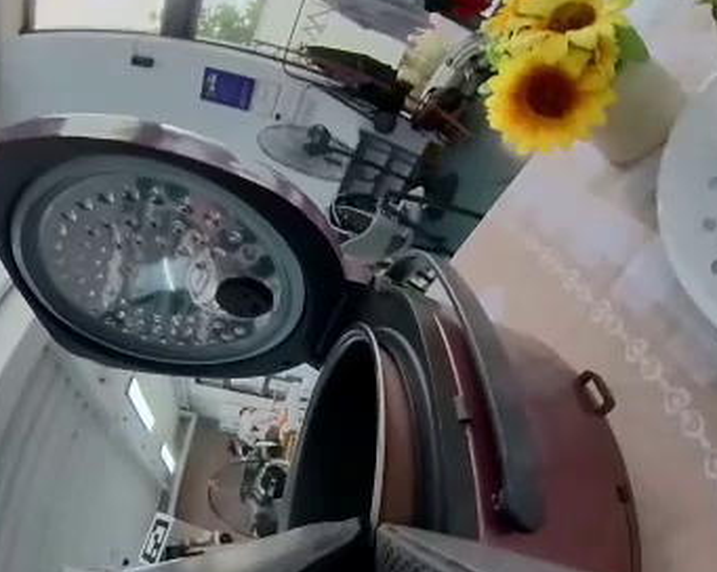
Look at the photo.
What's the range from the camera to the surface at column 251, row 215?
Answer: 0.188 meters.
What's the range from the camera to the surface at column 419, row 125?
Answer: 2.549 meters.
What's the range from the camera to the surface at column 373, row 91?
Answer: 2.372 meters.
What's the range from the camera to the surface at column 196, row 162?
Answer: 0.158 meters.
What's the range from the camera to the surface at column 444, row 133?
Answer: 2.673 meters.
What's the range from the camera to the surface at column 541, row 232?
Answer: 0.332 meters.
